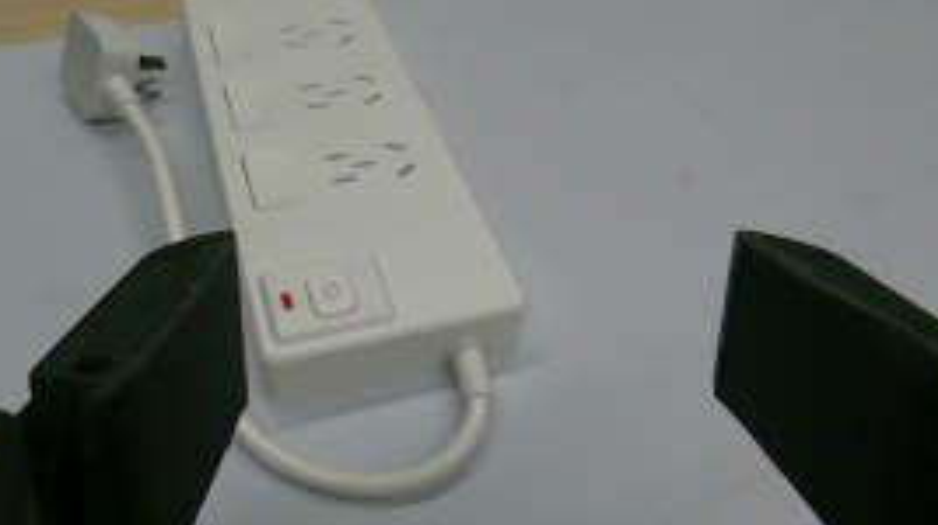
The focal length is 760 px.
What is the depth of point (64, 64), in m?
0.320
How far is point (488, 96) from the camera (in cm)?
35.2
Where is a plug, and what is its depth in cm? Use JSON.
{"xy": [103, 50], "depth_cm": 29.8}
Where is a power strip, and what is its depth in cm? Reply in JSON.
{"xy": [379, 285], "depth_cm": 24.1}
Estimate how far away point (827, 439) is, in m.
0.083
